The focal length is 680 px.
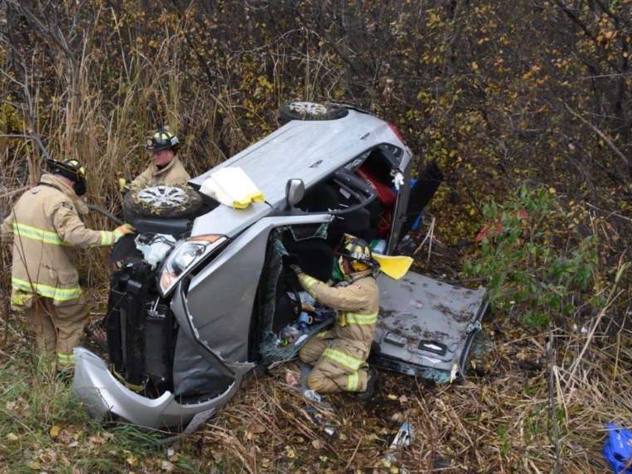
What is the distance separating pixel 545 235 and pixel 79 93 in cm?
488

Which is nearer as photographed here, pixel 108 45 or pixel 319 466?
pixel 319 466

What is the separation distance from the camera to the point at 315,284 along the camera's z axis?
507 centimetres

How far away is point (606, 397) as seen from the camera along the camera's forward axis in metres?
5.31

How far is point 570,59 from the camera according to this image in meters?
7.07

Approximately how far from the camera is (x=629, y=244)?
235 inches

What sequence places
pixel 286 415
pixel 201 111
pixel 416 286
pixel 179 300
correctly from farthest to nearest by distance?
pixel 201 111 > pixel 416 286 > pixel 286 415 > pixel 179 300

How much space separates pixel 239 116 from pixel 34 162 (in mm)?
2611

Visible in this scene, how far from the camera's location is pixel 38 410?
464 cm

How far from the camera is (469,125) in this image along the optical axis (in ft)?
25.1

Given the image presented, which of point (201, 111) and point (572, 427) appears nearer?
point (572, 427)

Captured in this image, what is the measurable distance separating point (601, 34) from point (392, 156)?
2288 mm

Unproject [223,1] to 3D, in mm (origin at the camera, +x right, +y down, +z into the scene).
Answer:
(-1303, -3320, 9575)

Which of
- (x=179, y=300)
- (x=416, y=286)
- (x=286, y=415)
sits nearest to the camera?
(x=179, y=300)

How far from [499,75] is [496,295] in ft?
12.7

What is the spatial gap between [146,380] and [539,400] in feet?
9.58

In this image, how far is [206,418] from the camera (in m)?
4.82

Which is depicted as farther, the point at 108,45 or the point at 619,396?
the point at 108,45

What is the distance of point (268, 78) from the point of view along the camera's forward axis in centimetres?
903

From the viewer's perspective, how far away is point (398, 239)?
6.87m

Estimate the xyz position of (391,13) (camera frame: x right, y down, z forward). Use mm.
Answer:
(973, -2903, 8960)

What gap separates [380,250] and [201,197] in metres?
1.97

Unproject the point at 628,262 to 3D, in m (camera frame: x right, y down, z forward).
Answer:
(2.53, 0.20, 5.70)
